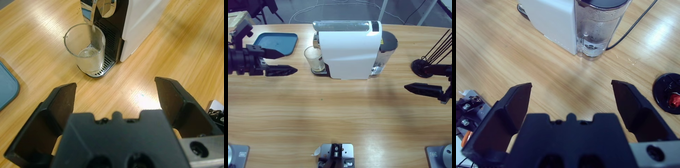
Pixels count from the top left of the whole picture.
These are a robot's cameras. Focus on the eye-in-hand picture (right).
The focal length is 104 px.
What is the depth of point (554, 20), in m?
0.230
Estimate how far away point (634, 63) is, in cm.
29.7
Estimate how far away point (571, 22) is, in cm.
19.8
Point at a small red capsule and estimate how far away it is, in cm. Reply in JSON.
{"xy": [675, 99], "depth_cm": 23.4}
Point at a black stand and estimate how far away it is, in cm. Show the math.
Pixel: (664, 91)
Edge pixels: (666, 74), (666, 111)
Apparent size = 111 - 74 = 37 px
Real size: about 10.0 cm
Distance from the camera = focal length * real size / apparent size = 104 * 10.0 / 37 = 28.1 cm
